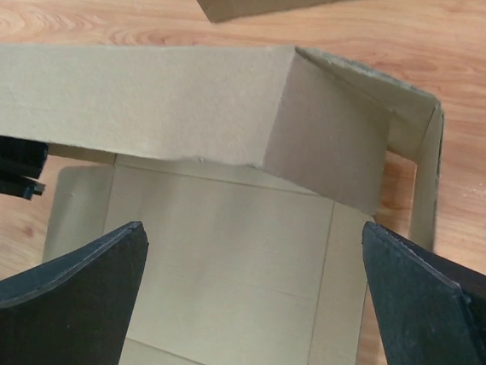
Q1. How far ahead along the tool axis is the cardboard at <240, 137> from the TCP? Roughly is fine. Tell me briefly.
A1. The approach-axis offset between the TCP and the cardboard at <240, 137> is 4 centimetres.

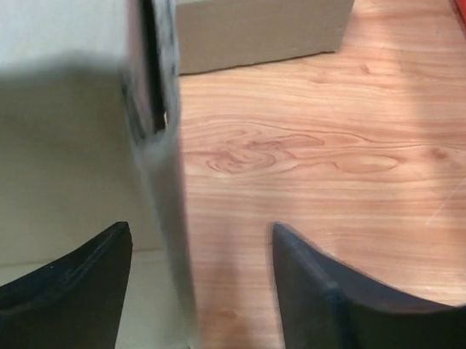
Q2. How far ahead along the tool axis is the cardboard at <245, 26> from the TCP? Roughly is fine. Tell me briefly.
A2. The approach-axis offset between the TCP and the cardboard at <245, 26> is 16 centimetres.

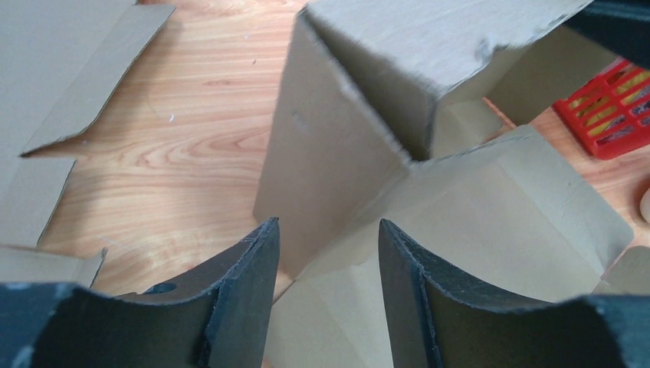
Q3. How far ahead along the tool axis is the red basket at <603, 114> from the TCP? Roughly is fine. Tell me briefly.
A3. The approach-axis offset between the TCP and the red basket at <603, 114> is 24 centimetres.

